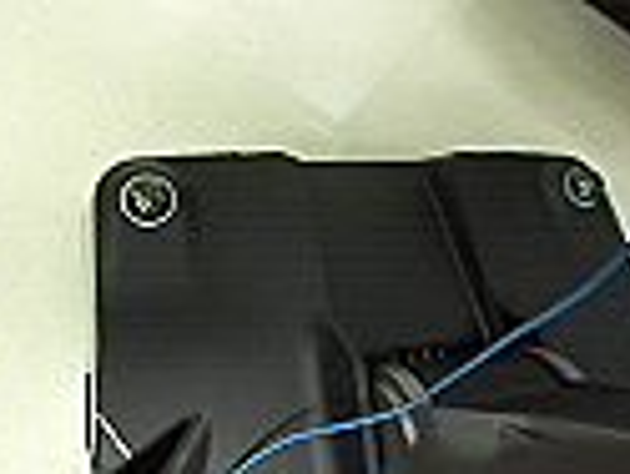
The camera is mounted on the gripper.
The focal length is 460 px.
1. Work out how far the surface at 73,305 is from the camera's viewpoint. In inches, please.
25.7 inches
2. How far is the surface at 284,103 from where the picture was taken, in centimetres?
84.7 centimetres
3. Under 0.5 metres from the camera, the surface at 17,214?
No
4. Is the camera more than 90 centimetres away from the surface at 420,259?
No
